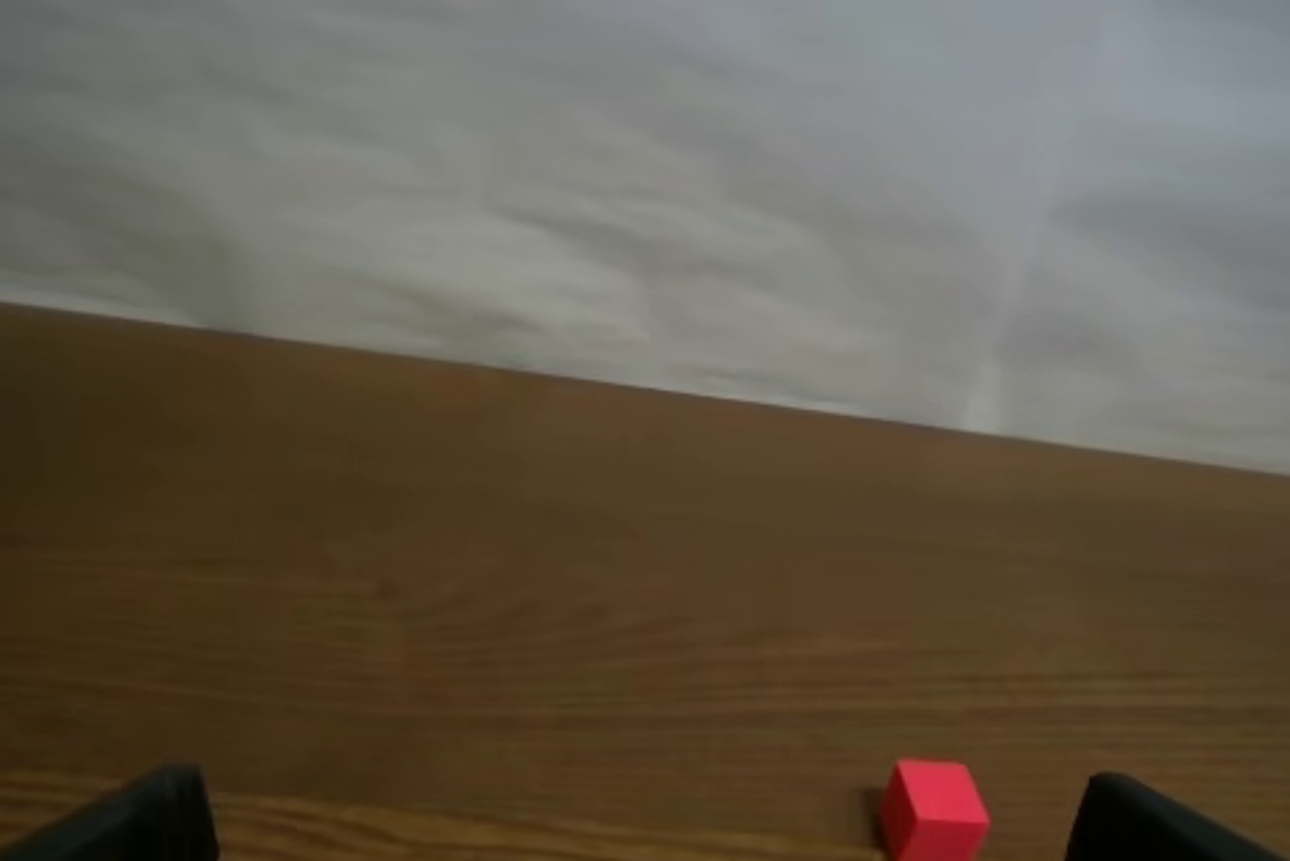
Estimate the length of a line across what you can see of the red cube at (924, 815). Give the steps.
Real size ≈ 3.6 cm
Edges: (881, 815), (986, 815)
Apparent size = 986 - 881 = 105 px
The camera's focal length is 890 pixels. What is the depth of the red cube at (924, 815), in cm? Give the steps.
Depth = focal length × real size / apparent size = 890 × 3.6 / 105 = 30.5 cm
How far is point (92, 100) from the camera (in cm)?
54.9
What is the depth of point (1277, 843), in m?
0.348
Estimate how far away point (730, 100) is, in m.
0.551
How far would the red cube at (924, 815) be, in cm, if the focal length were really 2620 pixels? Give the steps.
Depth = focal length × real size / apparent size = 2620 × 3.6 / 105 = 89.8 cm
